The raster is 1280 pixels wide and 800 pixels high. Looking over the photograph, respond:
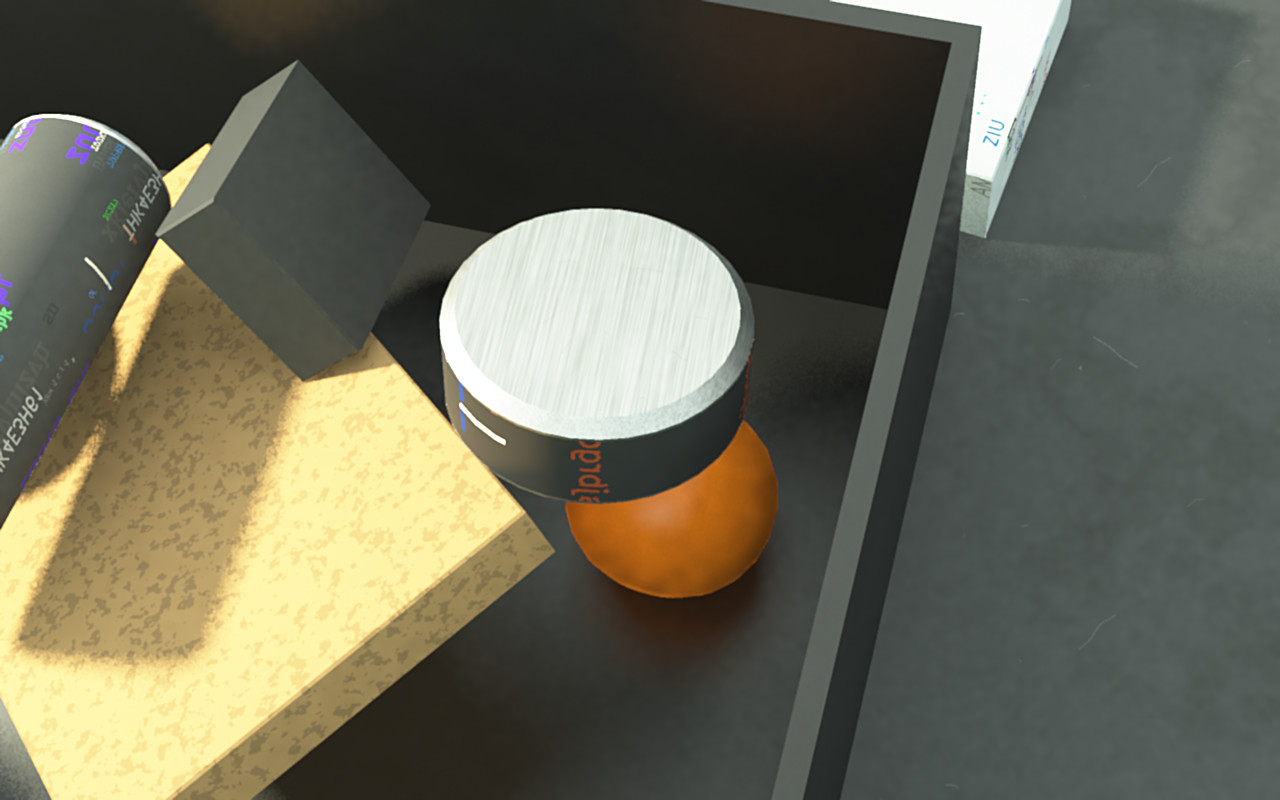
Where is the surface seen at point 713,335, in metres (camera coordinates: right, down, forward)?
(0.020, -0.017, 0.567)

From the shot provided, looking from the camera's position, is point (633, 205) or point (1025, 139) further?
point (1025, 139)

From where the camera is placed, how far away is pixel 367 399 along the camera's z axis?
0.608 metres

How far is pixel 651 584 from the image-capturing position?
0.670 m

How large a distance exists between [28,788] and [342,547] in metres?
0.189

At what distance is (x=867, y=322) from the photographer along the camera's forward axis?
74.2 centimetres

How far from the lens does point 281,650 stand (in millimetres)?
563

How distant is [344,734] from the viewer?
2.278ft

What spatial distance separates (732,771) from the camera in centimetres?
67.9

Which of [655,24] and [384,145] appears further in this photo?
[384,145]

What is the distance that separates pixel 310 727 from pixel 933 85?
0.251 m

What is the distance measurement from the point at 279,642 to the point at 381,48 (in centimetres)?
20.6

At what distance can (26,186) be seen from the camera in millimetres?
605

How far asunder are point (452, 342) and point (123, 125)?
0.258 m

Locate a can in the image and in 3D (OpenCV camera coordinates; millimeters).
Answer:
[596, 355], at (-11, -12, 561)

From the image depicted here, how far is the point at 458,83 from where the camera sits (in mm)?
680

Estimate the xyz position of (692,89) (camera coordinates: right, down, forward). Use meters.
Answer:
(0.016, -0.094, 0.647)

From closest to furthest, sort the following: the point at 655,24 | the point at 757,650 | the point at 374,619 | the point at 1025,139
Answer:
the point at 374,619 → the point at 655,24 → the point at 757,650 → the point at 1025,139
